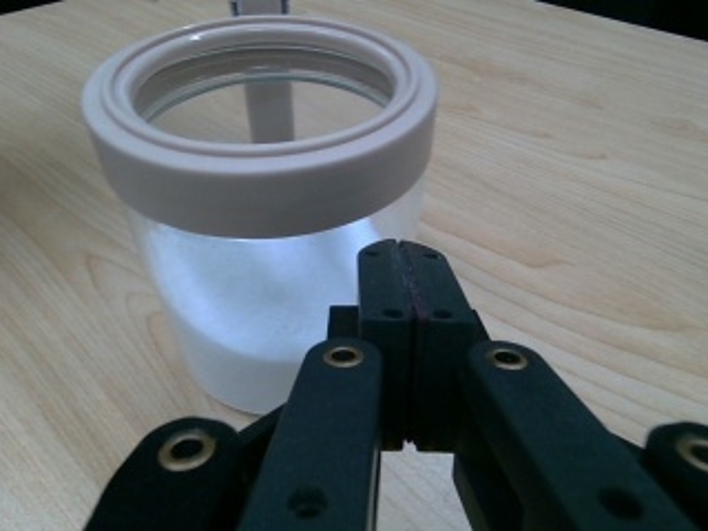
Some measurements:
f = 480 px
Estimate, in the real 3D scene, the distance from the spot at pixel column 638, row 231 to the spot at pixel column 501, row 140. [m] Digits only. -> 0.090
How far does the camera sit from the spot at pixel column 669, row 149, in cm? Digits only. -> 26.8
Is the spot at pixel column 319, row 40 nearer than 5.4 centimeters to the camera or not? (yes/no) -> No
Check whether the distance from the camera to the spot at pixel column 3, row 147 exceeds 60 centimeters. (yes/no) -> No
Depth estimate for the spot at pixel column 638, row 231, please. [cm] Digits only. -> 21.7
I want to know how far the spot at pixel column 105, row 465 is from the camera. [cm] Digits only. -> 13.7
